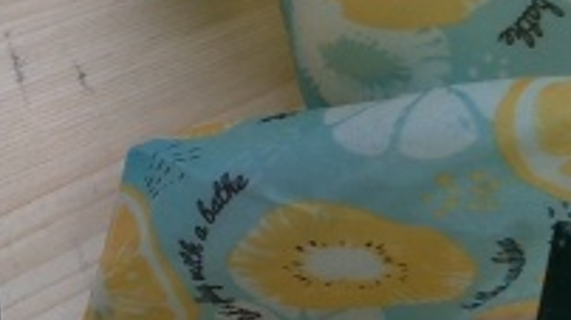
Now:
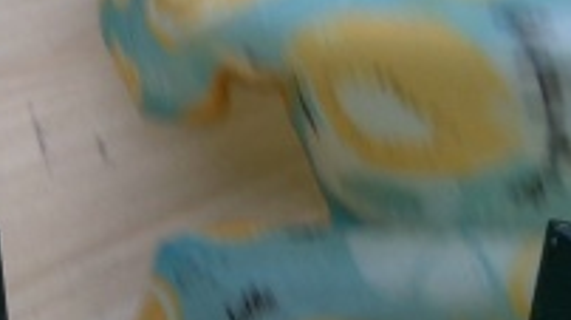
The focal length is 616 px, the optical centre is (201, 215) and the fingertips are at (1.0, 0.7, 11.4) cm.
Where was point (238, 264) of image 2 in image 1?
[210, 155]
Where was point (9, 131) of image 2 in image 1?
out of view
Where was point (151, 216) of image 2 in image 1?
[131, 142]
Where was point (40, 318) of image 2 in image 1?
[14, 249]
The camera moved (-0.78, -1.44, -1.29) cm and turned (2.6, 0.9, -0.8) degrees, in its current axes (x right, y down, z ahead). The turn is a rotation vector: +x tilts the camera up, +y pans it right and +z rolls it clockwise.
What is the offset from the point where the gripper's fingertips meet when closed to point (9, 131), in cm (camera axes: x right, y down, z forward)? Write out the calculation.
In image 1: out of view, so can't triangulate
Depth ≈ 24.2 cm
Right of the camera = (x − centre x) × depth / focal length = (9 − 201) × 24.2 / 616 = -7.5 cm
Down from the camera = (y − centre y) × depth / focal length = (131 − 215) × 24.2 / 616 = -3.3 cm
Offset = (right, down, depth) − fingertips = (-7.5, -3.3, 24.2) − (1.0, 0.7, 11.4) = (-8.5, -4.0, 12.8) cm
Between the fingers? no
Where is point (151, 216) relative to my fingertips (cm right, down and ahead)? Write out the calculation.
In image 1: (131, 142)
Lens distortion: small
Without the rotation = (131, 142) rotated by (-2.6, -0.9, 0.8) degrees = (122, 169)
Parallax in y = 169 − 216 = -47 px
Pixels from centre = 169 − 215 = -46 px
Depth = (focal length × move down − pixels from centre × move ahead) / parallax = (616 × (-1.44) − (-46) × (-1.29)) / (-47) = (-887.04 − 59.34) / (-47) = -946.38 / (-47) = 20.1 cm
Right of the camera = (x − centre x) × depth / focal length = (151 − 201) × 20.1 / 616 = -1.6 cm
Down from the camera = (y − centre y) × depth / focal length = (216 − 215) × 20.1 / 616 = 0.0 cm
Offset = (right, down, depth) − fingertips = (-1.6, 0.0, 20.1) − (1.0, 0.7, 11.4) = (-2.6, -0.7, 8.7) cm
Between the fingers? no
